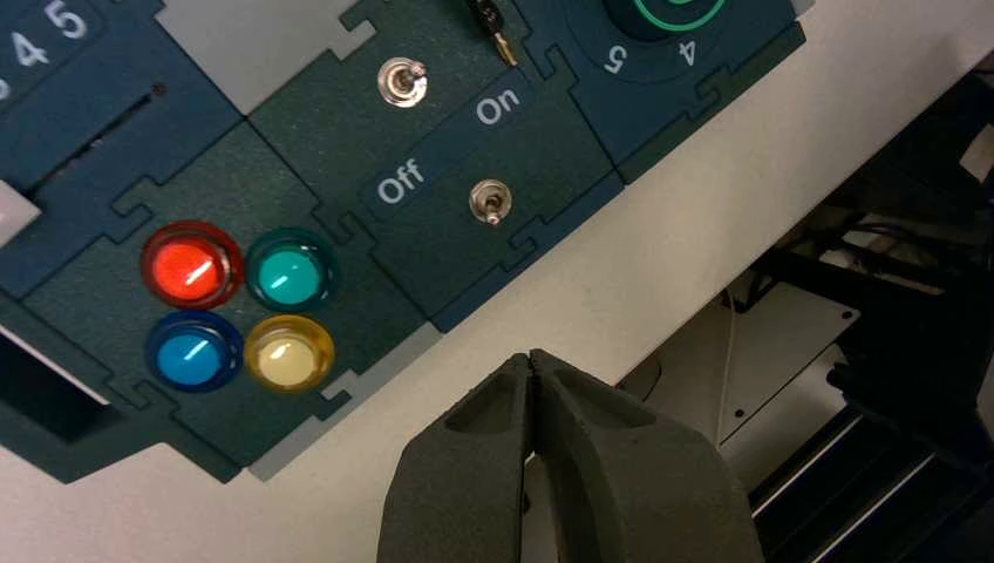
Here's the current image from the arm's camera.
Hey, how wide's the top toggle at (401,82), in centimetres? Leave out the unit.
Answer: 1.7
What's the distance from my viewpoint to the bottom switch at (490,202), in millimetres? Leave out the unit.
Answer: 201
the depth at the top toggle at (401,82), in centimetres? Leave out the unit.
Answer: 18.1
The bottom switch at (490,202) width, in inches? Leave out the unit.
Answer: 0.7
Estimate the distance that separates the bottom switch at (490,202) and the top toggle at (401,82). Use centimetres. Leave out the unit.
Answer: 5.5
